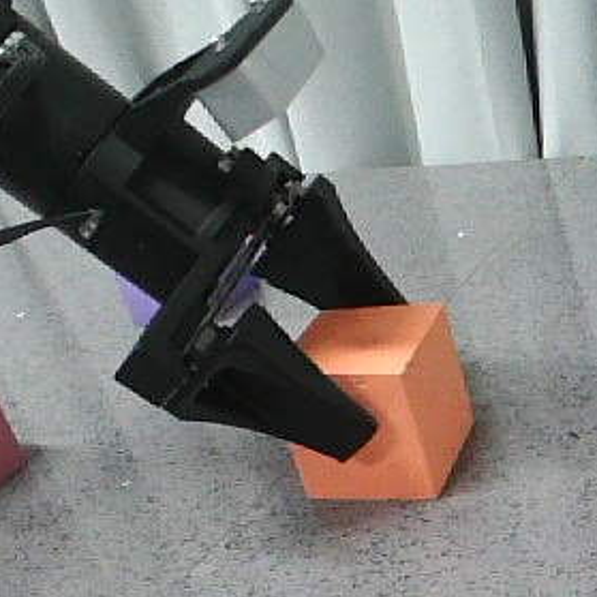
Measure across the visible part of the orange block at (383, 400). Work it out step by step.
Physical size ≈ 8.1 cm
Edges: (383, 307), (383, 497)
Apparent size = 497 − 307 = 190 px
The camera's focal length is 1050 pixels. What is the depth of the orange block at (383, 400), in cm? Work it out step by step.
Distance from the camera = focal length × physical size ÷ apparent size = 1050 × 8.1 ÷ 190 = 44.8 cm
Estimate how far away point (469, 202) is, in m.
0.73
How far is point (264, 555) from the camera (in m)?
0.42
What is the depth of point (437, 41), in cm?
75.7
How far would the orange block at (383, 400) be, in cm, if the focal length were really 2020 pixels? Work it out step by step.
Distance from the camera = focal length × physical size ÷ apparent size = 2020 × 8.1 ÷ 190 = 86.1 cm
